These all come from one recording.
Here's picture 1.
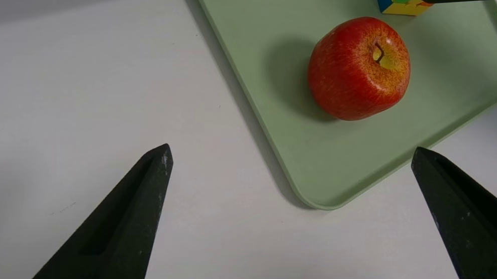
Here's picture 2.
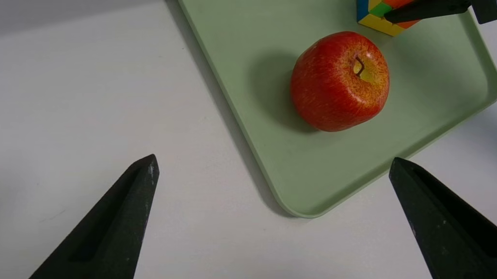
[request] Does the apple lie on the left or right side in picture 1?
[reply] Right.
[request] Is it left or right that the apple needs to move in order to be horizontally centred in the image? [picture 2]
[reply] Left.
